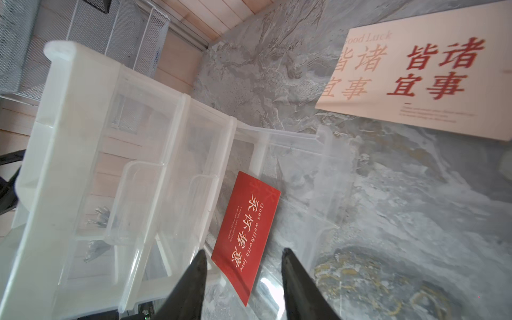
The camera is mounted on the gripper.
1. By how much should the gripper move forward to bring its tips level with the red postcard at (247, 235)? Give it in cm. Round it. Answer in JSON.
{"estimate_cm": 12}
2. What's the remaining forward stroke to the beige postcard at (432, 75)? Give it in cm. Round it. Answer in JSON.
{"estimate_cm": 10}
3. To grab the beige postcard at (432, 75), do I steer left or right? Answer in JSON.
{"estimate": "right"}
